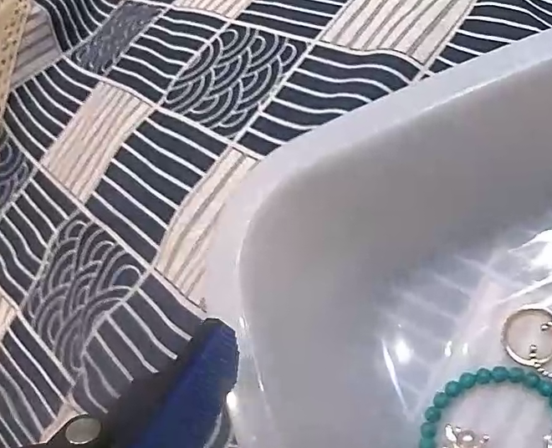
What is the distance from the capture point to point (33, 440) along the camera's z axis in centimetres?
23.4

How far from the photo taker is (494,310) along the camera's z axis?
174mm

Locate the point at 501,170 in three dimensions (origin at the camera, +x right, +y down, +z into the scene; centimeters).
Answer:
(7.5, -1.8, 16.0)

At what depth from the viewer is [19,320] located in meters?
0.272

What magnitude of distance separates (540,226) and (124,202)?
0.208 meters

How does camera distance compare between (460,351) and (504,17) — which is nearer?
(460,351)

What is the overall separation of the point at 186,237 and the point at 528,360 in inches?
6.28

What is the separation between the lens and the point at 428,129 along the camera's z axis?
143 mm

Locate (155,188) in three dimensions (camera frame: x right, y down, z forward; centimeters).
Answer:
(-6.4, -1.8, 26.9)

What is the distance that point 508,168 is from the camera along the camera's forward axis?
16.0cm

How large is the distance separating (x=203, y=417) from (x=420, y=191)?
0.100m

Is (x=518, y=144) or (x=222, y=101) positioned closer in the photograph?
(x=518, y=144)

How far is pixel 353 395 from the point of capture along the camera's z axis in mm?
161

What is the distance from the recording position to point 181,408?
0.305ft

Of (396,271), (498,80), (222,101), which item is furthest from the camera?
(222,101)

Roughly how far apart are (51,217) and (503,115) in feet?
0.862

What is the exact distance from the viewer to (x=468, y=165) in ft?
0.511

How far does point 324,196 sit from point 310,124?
101 millimetres

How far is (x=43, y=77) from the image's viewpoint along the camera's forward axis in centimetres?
36.8

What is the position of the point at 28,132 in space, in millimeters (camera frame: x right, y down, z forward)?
(-190, -62, 351)

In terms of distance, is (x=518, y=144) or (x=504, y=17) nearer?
(x=518, y=144)

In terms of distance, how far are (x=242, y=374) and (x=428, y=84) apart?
0.324 ft

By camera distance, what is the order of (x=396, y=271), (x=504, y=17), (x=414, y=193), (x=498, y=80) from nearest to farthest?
(x=498, y=80)
(x=414, y=193)
(x=396, y=271)
(x=504, y=17)
